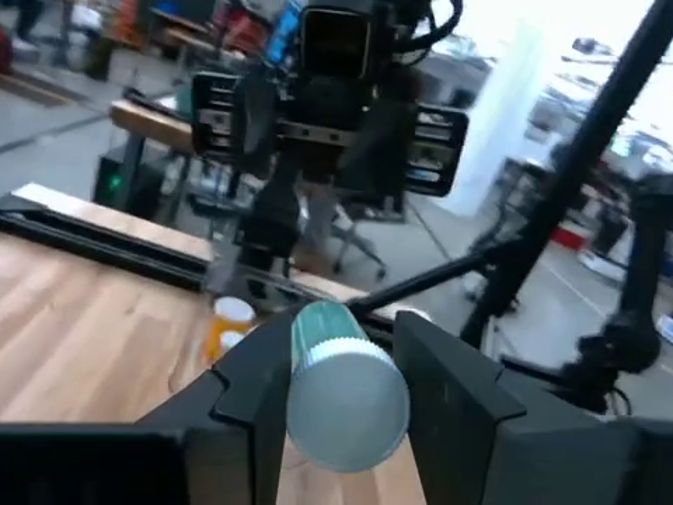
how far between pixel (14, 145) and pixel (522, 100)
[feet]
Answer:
16.0 ft
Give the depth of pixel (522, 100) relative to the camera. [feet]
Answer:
16.8 ft
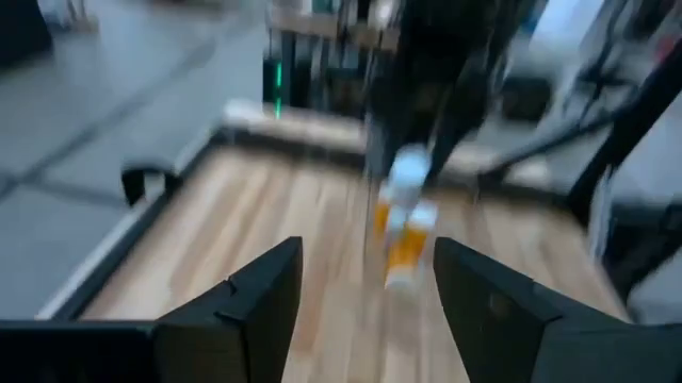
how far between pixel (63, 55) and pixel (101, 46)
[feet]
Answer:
1.2 ft
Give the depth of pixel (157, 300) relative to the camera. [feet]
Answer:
1.4 ft
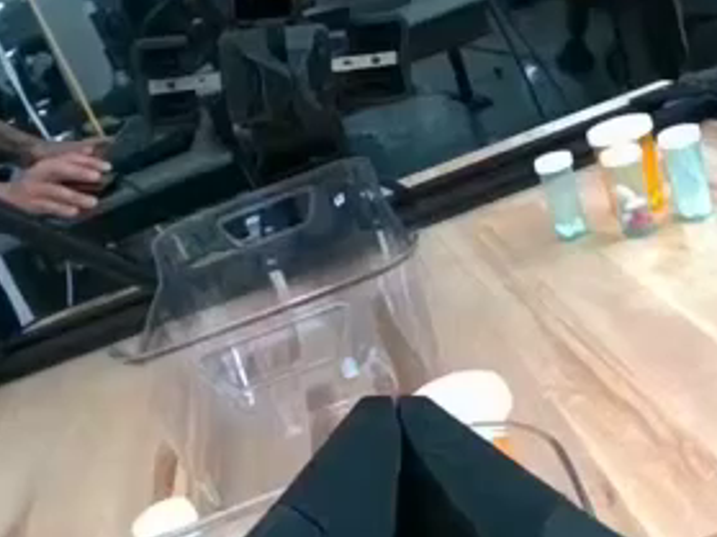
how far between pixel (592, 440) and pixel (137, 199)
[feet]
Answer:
2.7 ft
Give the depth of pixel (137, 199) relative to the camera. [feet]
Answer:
3.5 ft
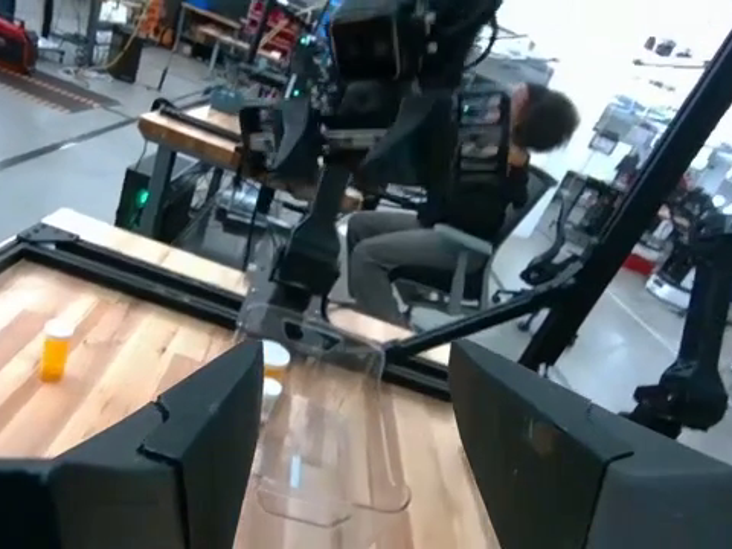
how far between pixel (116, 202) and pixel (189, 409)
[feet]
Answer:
11.0 ft
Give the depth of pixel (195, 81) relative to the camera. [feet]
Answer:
16.7 ft
